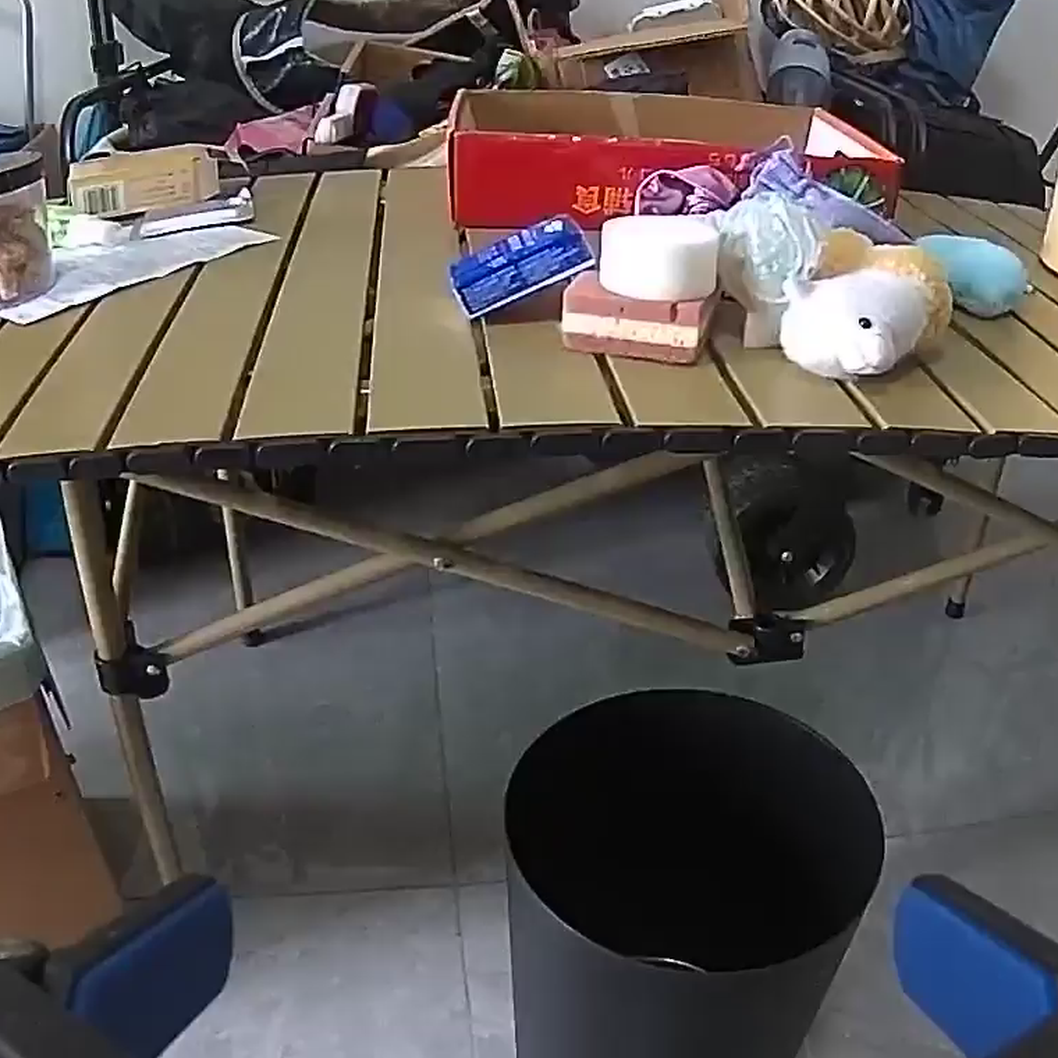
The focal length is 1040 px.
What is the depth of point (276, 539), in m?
1.266
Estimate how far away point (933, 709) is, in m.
1.061
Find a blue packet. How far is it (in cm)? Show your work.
Position in the image: (521, 266)
Endpoints: (454, 295), (586, 236)
Apparent size = √((586 − 454)² + (295 − 236)²) = 145 px
Physical size ≈ 7.7 cm
Depth = focal length × physical size ÷ apparent size = 1040 × 7.7 ÷ 145 = 55.2 cm
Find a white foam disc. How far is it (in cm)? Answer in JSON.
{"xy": [660, 255], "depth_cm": 48.7}
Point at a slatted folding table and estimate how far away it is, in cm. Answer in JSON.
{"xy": [298, 357], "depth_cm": 51.2}
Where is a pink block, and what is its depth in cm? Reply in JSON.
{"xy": [639, 322], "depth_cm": 50.6}
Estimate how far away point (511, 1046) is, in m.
0.739
